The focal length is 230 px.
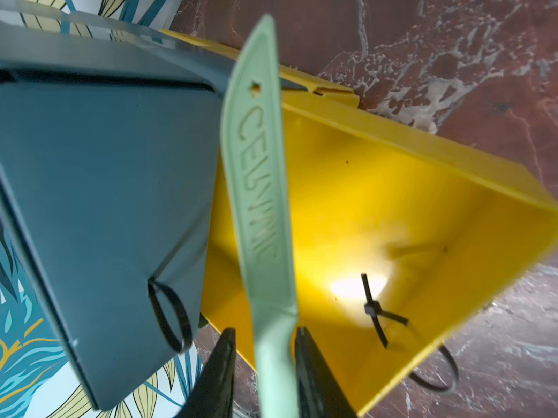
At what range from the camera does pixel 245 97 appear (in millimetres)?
65

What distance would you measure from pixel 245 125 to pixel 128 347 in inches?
5.43

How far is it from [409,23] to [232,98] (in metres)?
0.182

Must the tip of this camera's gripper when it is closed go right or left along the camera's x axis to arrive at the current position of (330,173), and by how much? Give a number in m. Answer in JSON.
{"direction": "right", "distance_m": 0.039}

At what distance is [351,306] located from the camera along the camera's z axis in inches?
7.20

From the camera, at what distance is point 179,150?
9.2 cm

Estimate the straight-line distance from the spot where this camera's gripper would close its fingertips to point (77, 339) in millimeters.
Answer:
85

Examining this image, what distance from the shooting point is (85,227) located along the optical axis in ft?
0.260

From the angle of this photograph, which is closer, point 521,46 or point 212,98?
point 212,98

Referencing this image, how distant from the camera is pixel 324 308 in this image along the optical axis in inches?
7.88

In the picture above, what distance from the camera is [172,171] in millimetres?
95

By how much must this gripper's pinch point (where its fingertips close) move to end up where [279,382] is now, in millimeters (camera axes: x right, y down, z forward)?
(6, 20, 6)

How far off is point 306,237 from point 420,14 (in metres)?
0.168

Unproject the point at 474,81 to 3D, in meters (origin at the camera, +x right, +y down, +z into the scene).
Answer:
(0.130, -0.080, 0.165)

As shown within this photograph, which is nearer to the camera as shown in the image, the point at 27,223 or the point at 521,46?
the point at 27,223

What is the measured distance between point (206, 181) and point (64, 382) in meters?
0.722

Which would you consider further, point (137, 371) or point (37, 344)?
point (37, 344)

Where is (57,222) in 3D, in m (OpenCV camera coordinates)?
(-0.072, 0.004, 0.071)

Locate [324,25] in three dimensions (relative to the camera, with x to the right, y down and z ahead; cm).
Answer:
(4.0, -15.2, 21.0)

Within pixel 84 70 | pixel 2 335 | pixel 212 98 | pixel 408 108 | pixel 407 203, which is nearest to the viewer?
pixel 84 70

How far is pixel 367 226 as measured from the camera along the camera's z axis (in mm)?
156

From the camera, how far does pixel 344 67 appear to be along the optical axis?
0.688 feet

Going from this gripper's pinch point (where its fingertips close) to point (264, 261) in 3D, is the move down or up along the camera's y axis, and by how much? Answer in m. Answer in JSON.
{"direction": "up", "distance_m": 0.032}

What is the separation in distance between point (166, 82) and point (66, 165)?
1.57 inches

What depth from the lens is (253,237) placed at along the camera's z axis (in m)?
0.081

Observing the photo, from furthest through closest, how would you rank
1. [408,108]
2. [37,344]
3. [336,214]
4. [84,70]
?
[37,344] → [408,108] → [336,214] → [84,70]
